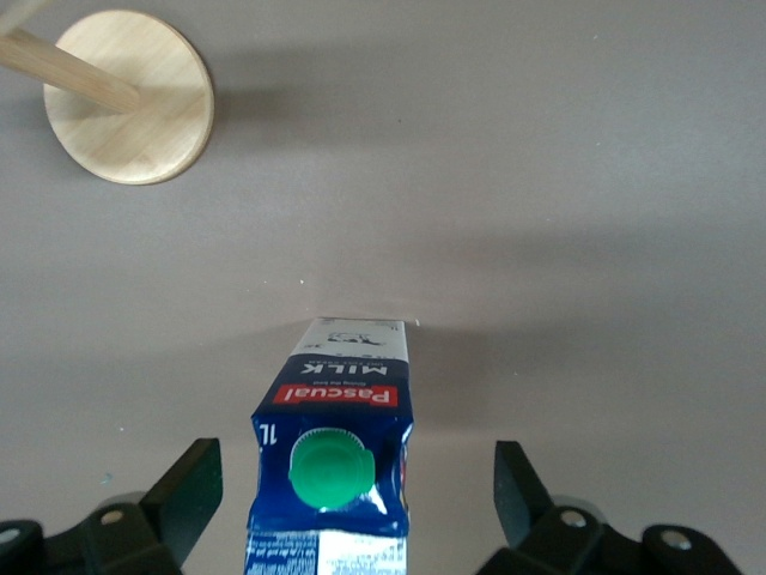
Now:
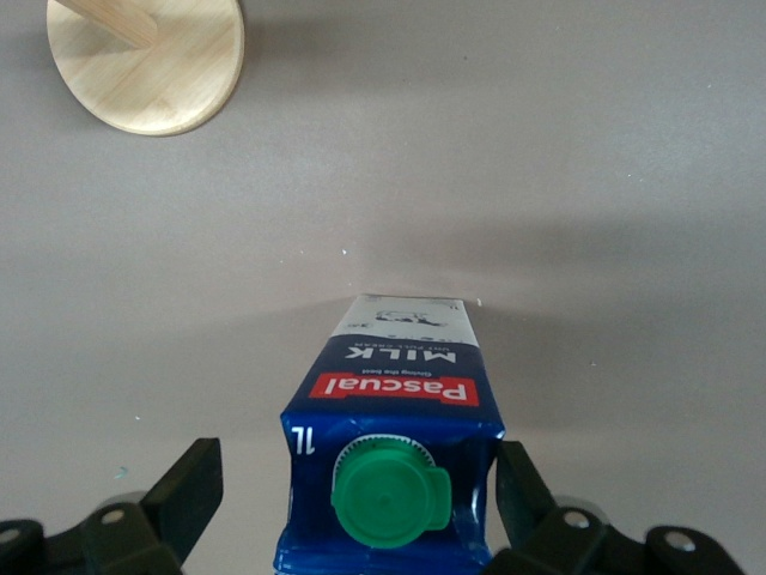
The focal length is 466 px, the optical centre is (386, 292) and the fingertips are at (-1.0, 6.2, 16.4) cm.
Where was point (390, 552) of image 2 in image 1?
[333, 513]
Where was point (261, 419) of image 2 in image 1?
[232, 427]
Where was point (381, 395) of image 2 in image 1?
[326, 401]
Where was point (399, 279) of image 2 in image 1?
[349, 304]
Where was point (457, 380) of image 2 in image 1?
[384, 387]
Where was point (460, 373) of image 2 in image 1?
[387, 382]
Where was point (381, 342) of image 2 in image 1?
[330, 359]
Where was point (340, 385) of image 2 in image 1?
[296, 393]
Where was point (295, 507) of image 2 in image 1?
[262, 482]
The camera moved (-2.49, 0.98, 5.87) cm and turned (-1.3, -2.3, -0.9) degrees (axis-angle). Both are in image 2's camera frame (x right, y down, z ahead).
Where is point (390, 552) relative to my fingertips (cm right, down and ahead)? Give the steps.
In image 1: (333, 513)
Lens distortion: small
Corrected for the turn = (333, 513) rotated by (1.3, 2.3, 0.9) degrees = (349, 499)
Shift in y = 499 - 552 = -53 px
Pixels from centre = 499 - 292 = 207 px
Depth = (focal length * move down - pixels from centre * move ahead) / shift = (466 * 0.98 - 207 * 5.87) / (-53) = (456.68 - 1215.09) / (-53) = -758.41 / (-53) = 14.3 cm
Right of the camera = (x - centre x) * depth / focal length = (390 - 386) * 14.3 / 466 = 0.1 cm
Down from the camera = (y - centre y) * depth / focal length = (552 - 292) * 14.3 / 466 = 8.0 cm
From the fingertips = (right, down, depth) - fingertips = (0.1, 8.0, 14.3) - (-1.0, 6.2, 16.4) = (1.1, 1.8, -2.1) cm
Between the fingers? maybe
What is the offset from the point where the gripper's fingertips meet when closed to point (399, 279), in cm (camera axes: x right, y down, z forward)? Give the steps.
In image 1: (349, 304)
Lens distortion: small
Corrected for the turn = (349, 304) rotated by (1.3, 2.3, 0.9) degrees = (368, 293)
Shift in x = 368 - 399 = -31 px
Pixels from centre = 368 - 386 = -18 px
Depth = (focal length * move right - pixels from centre * move ahead) / shift = (466 * (-2.49) - (-18) * 5.87) / (-31) = (-1160.34 - (-105.66)) / (-31) = -1054.68 / (-31) = 34.0 cm
Right of the camera = (x - centre x) * depth / focal length = (399 - 386) * 34.0 / 466 = 0.9 cm
Down from the camera = (y - centre y) * depth / focal length = (279 - 292) * 34.0 / 466 = -0.9 cm
From the fingertips = (right, down, depth) - fingertips = (0.9, -0.9, 34.0) - (-1.0, 6.2, 16.4) = (1.9, -7.1, 17.6) cm
Between the fingers? no
